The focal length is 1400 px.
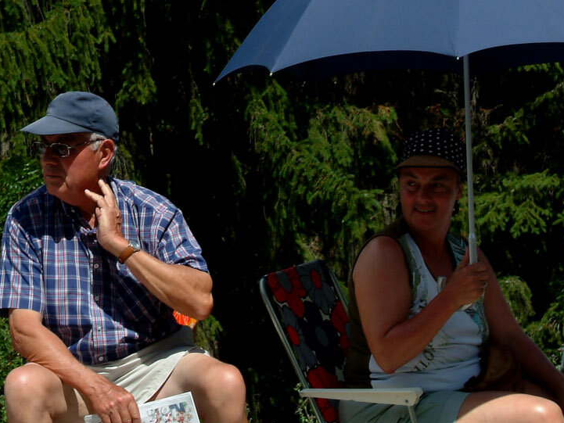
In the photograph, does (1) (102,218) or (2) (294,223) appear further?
(2) (294,223)

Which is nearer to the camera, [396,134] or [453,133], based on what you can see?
[453,133]

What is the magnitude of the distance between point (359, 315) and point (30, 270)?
1070 millimetres

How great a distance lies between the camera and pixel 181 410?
431 cm

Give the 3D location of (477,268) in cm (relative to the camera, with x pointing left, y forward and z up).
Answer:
(-58, 418, -17)

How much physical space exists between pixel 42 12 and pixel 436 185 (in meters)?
6.13

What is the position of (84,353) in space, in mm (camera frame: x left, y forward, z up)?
(642, 4510, -459)

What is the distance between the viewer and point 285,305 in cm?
465

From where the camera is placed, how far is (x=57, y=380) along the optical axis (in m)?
4.33

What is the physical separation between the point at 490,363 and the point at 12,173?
5.46 m

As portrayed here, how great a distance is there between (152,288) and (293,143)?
586 centimetres

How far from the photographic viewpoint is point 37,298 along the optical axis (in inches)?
176

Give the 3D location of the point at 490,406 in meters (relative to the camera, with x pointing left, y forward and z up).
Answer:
(-0.63, 4.24, -0.59)

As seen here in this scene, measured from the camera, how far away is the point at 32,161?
31.1 ft

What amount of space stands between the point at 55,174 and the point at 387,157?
6352mm

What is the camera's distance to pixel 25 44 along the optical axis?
31.6 ft

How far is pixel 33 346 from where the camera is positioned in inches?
172

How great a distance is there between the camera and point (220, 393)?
4.34 m

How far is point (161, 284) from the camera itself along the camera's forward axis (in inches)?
174

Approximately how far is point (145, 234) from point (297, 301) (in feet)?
1.87
